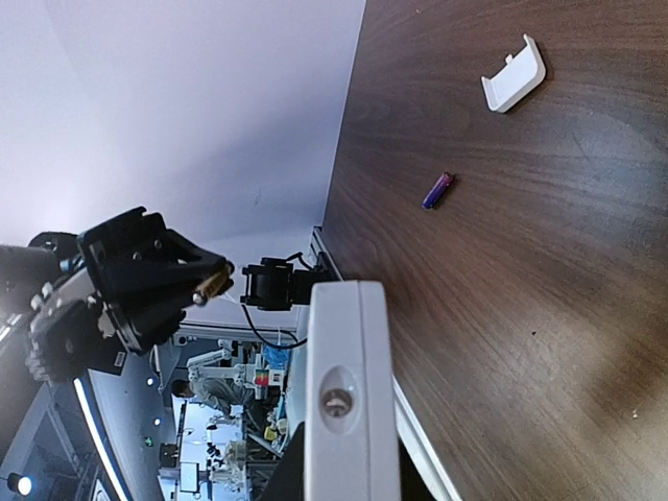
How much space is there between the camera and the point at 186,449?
3013mm

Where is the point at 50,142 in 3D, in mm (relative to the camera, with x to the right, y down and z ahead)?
(-650, -239, 589)

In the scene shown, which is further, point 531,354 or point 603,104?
point 531,354

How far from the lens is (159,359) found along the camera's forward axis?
2.743 ft

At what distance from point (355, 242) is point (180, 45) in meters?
0.535

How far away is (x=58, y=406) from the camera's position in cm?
294.0

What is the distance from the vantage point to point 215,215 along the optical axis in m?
0.738

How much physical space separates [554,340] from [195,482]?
142.40 inches

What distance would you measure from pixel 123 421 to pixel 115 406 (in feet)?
1.030

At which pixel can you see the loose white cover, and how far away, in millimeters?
(515, 74), 211 millimeters

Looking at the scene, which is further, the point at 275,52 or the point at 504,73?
the point at 275,52

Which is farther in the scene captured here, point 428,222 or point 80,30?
point 80,30

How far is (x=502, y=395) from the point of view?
8.22 inches

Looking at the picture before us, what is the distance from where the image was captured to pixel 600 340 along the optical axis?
0.471 ft

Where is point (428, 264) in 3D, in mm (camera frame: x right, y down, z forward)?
(84, 15, 326)

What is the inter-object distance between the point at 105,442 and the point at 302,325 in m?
4.439

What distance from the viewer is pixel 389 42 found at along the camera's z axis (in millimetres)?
456

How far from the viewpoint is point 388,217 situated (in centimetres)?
42.2
